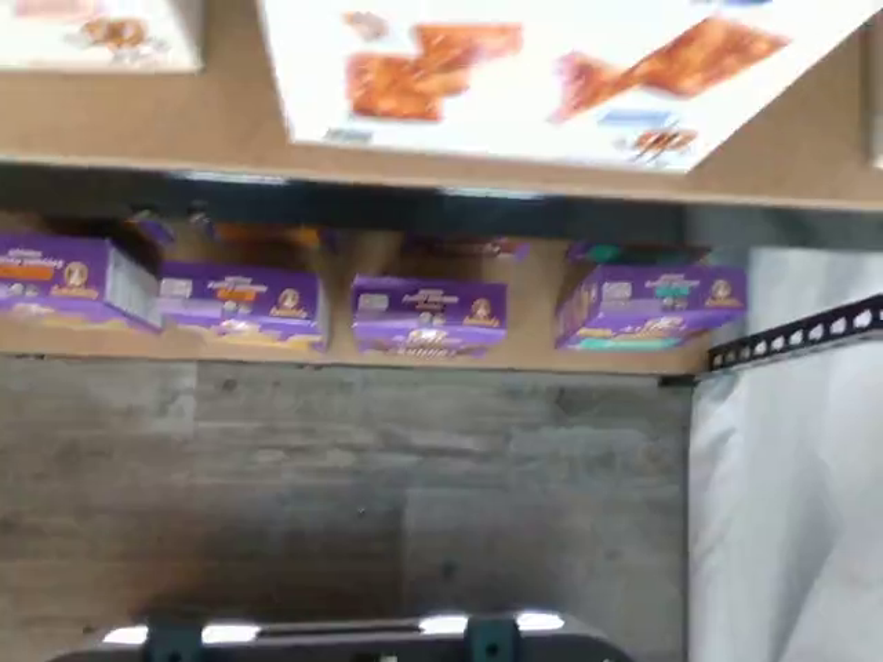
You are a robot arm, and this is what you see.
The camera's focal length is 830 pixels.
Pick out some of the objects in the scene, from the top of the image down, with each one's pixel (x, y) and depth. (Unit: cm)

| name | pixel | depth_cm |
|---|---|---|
| white snack box | [640, 84] | 23.0 |
| purple snack box | [415, 244] | 91.3 |
| purple snack box | [46, 280] | 72.1 |
| purple snack box | [244, 305] | 73.2 |
| purple snack box | [616, 308] | 75.8 |
| purple snack box | [391, 315] | 74.3 |
| black perforated metal bar | [861, 320] | 66.2 |
| white curtain | [787, 457] | 96.3 |

